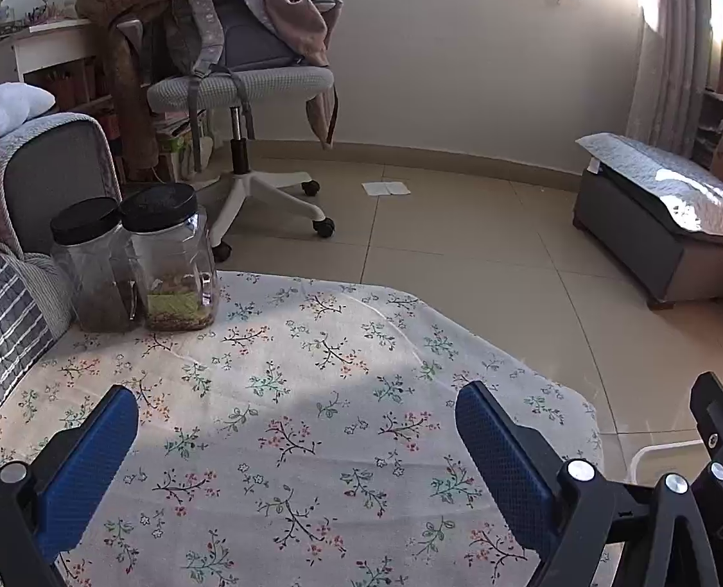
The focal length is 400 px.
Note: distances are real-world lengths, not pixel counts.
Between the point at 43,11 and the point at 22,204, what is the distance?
1.172 metres

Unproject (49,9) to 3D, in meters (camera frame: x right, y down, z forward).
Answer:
(-1.048, -1.022, 0.785)

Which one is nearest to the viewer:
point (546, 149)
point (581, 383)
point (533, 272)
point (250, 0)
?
point (581, 383)

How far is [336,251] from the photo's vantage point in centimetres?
111.5

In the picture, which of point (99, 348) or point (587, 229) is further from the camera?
point (587, 229)

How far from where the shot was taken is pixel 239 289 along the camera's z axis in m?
0.525

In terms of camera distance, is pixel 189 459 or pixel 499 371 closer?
pixel 189 459

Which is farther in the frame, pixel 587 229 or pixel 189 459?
pixel 587 229

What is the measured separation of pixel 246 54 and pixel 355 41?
2.659 ft

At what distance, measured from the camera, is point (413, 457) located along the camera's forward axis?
13.24 inches

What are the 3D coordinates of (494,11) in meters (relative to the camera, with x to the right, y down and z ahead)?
(0.613, -1.156, 1.284)

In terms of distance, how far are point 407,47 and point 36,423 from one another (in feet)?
5.697

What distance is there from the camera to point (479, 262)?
3.667 ft

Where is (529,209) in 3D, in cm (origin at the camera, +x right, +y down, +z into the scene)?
(67.7, -32.2, 145.2)

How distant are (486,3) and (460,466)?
1705mm

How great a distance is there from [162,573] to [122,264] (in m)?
0.342

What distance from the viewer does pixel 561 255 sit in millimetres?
1181

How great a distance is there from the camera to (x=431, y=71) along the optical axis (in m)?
1.492

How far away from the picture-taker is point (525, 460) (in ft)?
0.260

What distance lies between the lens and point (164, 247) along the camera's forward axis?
38.7 centimetres

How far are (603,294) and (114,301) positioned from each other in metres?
1.193

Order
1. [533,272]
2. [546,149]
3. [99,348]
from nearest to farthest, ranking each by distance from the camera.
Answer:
1. [99,348]
2. [533,272]
3. [546,149]

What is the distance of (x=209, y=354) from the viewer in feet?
1.392
